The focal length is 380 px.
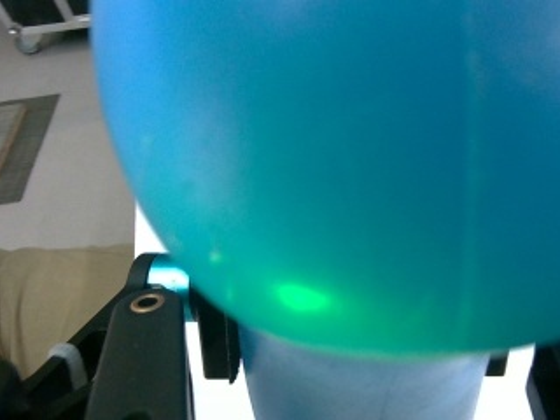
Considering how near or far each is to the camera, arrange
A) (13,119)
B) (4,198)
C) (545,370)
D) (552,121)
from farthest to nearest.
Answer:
(13,119) > (4,198) > (545,370) > (552,121)

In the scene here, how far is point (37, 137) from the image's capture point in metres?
1.52

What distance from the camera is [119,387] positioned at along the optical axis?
0.184ft

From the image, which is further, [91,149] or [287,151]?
[91,149]

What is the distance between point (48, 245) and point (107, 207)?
0.659 feet

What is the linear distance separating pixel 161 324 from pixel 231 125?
39 millimetres

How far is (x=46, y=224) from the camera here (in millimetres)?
1240

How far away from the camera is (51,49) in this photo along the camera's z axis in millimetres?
1961

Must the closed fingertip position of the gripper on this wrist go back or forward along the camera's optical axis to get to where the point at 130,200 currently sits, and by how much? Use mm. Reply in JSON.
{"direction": "forward", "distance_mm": 1157}

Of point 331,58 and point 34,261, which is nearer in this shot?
point 331,58

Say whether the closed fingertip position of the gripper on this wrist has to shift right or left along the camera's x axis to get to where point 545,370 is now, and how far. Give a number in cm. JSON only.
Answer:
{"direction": "right", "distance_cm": 3.2}

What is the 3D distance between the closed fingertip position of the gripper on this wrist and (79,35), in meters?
2.38

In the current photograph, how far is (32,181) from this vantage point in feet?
4.50

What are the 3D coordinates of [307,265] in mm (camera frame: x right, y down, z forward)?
(4, 8, 54)

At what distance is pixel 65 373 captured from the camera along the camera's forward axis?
7.1 centimetres

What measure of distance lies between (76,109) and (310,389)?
5.986ft

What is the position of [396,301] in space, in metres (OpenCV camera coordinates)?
(0.017, 0.013, 0.053)

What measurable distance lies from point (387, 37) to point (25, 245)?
4.595 feet

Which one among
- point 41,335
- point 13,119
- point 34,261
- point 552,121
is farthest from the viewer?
point 13,119

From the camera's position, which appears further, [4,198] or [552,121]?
[4,198]

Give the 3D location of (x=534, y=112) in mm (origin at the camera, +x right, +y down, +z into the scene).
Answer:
(30, -11, 42)

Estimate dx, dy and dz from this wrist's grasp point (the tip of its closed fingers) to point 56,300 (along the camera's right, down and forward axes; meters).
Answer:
(-0.253, 0.090, 0.307)

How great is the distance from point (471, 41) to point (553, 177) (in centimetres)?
2.0

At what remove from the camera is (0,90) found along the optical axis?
1.76m

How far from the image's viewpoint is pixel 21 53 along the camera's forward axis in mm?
1962

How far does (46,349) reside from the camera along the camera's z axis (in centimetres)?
40.7

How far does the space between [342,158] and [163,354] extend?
4.2cm
